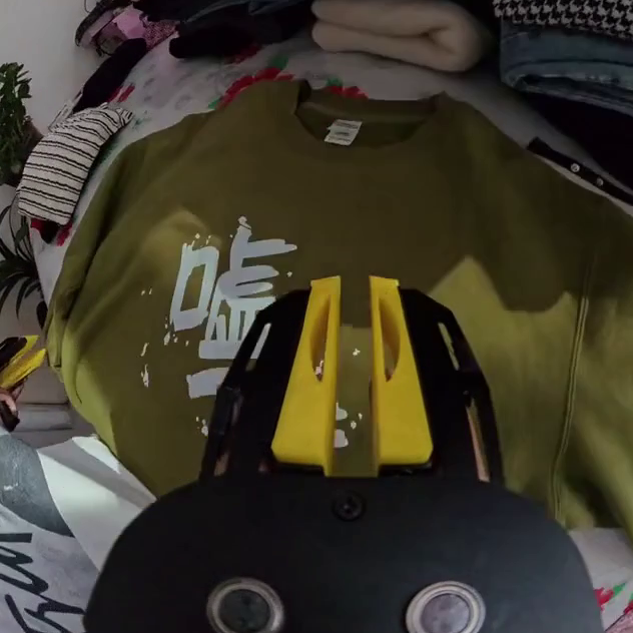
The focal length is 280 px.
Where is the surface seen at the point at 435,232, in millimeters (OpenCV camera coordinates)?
(92, -64, 199)

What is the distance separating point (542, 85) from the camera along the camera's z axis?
0.421 feet

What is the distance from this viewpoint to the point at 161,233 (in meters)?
0.295

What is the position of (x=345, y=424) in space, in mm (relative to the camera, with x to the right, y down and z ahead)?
(20, 79, 199)

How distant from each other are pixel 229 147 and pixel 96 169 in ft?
1.366

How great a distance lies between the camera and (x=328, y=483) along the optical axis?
0.051 metres

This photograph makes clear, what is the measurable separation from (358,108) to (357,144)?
53 mm

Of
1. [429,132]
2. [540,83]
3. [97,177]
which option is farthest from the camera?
[97,177]

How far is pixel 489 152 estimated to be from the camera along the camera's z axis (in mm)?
184

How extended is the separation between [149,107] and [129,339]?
48.5 centimetres

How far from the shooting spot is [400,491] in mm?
48

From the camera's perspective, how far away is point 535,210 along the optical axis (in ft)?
0.553

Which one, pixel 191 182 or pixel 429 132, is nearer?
pixel 429 132

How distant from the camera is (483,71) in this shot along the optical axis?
205 millimetres

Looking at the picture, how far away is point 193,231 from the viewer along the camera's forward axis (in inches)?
11.05

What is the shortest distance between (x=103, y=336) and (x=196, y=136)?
29.5 cm

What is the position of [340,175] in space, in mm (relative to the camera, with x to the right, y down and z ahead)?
(21, -130, 238)

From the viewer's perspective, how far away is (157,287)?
29.2 centimetres

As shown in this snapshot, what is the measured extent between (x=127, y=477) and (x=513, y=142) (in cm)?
54.2

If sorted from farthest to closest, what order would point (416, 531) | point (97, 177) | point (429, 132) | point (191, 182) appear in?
point (97, 177) → point (191, 182) → point (429, 132) → point (416, 531)

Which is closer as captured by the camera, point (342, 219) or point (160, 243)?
point (342, 219)

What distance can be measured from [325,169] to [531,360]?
23.8 cm
